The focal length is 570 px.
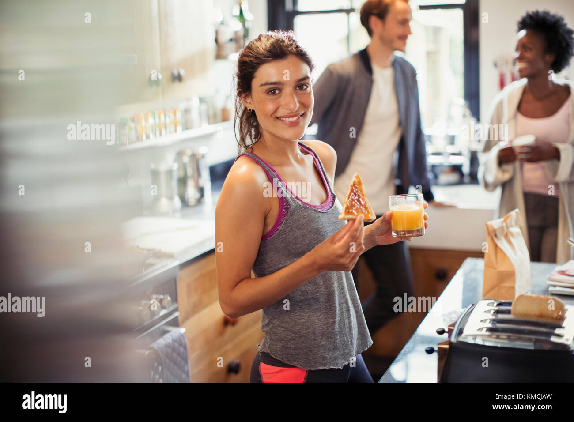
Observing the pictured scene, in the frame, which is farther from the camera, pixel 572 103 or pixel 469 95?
pixel 469 95

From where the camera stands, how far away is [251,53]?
3.85ft

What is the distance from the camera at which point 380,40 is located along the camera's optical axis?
2.44m

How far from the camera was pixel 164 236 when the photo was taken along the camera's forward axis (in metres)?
2.30

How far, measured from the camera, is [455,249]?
2842mm

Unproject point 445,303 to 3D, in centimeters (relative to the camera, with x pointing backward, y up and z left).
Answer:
(-154, -25, -43)

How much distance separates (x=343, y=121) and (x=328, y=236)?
1.30 meters

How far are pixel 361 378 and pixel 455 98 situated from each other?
2.48 metres

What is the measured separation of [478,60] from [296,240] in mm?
2475

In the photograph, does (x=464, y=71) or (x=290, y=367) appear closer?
(x=290, y=367)

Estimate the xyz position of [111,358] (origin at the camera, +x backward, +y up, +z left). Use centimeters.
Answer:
(-103, -27, 32)

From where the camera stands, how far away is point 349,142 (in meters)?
2.43

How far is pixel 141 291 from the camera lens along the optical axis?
71.2 inches

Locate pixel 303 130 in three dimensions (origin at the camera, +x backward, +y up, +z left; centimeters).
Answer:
(-118, 17, -3)

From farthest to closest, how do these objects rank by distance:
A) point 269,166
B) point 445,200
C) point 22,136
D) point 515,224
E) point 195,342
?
point 445,200 > point 195,342 > point 515,224 > point 269,166 > point 22,136

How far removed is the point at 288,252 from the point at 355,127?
136cm

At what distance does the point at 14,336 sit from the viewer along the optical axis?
1018 millimetres

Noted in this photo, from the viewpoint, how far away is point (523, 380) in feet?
3.19

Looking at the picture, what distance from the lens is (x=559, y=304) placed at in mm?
1085

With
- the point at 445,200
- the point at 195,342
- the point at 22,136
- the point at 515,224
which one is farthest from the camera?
the point at 445,200

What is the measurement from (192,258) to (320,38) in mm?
2024

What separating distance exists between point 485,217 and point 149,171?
1643 millimetres

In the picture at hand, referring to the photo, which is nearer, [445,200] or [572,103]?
[572,103]
